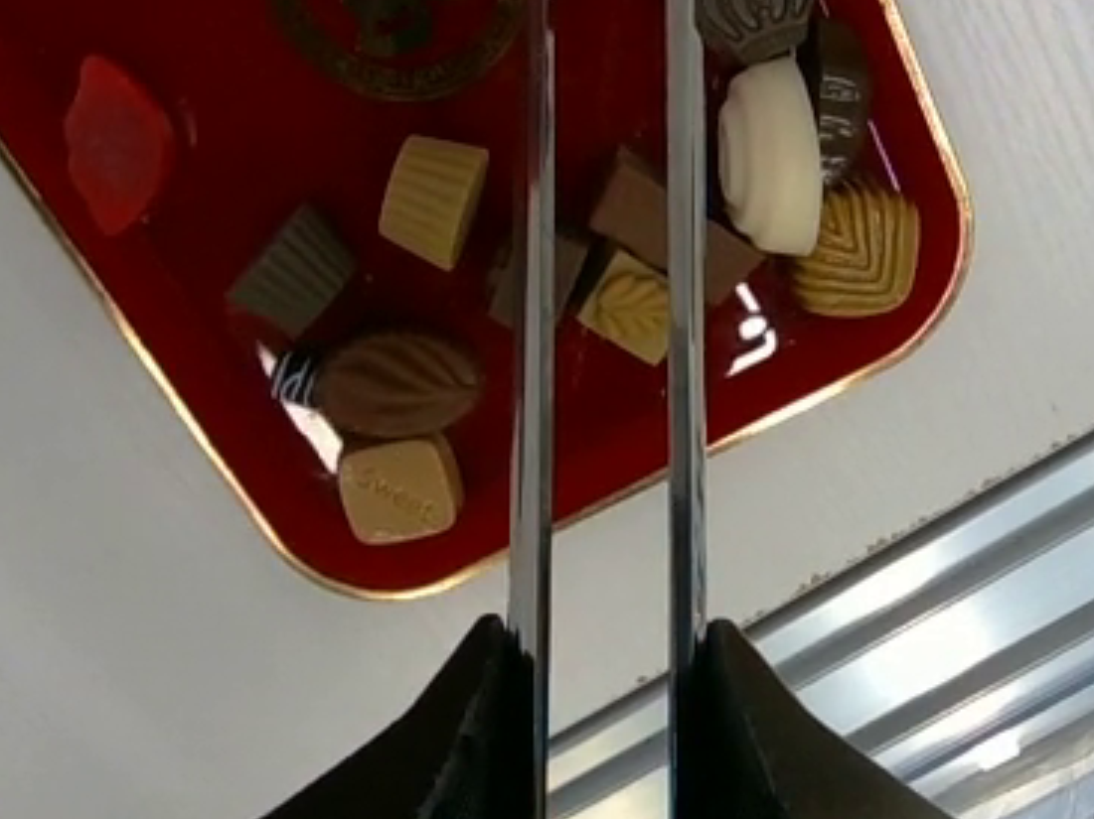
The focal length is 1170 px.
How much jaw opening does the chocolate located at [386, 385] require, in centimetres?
2.3 centimetres

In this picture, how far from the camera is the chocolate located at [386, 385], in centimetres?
24.5 centimetres

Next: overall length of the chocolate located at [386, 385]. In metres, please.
0.035 metres

